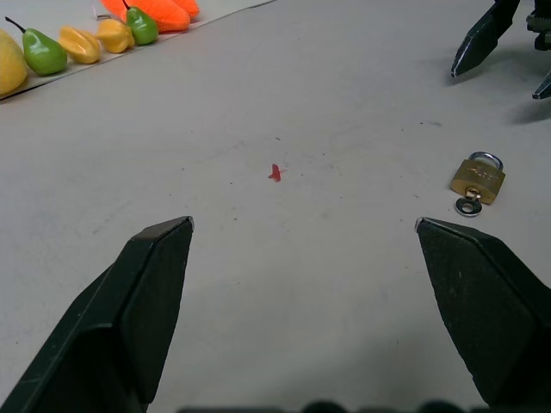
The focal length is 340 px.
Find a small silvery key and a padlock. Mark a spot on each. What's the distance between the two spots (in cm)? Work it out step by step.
Small silvery key: at (467, 206), depth ≈ 18.0 cm
Padlock: at (478, 178), depth ≈ 18.6 cm
Offset in the image plane ≈ 1.8 cm
Depth offset = 18.6 − 18.0 = 0.6 cm
Distance = √(offset in the image plane² + depth offset²) = √(1.8² + 0.6²) = 1.9 cm
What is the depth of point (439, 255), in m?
0.091
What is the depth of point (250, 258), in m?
0.156
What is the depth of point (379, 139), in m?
0.223
